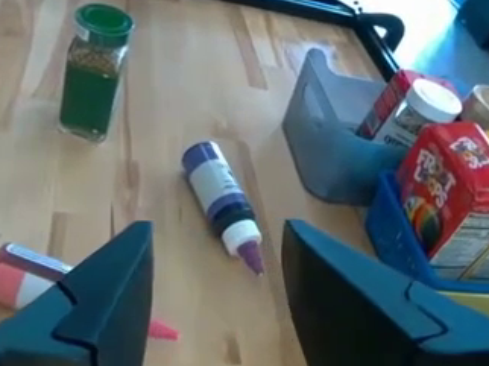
<question>Swinging the camera right or left would put the green-capped spice jar farther from the centre of view. Which is it?</question>
<answer>right</answer>
<question>If I crop a thin strip at a time from the right side, which of the lid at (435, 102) or the green-capped spice jar stays in the picture longer?</question>
<answer>the green-capped spice jar</answer>
<question>Counting everything to the gripper's left as seen by the camera, is the lid one of the things counted?</question>
<answer>no</answer>
<question>If a waterline drawn on the image rose steadily from its bottom edge, which of the lid or the green-capped spice jar would it reach last?</question>
<answer>the green-capped spice jar</answer>
